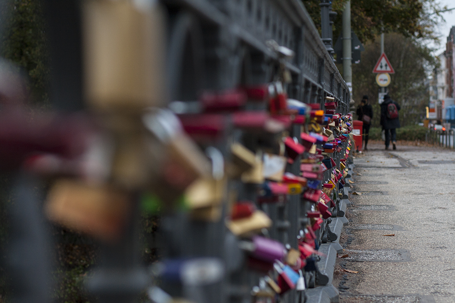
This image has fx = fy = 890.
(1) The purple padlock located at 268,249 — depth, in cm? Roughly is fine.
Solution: Roughly 92 cm.
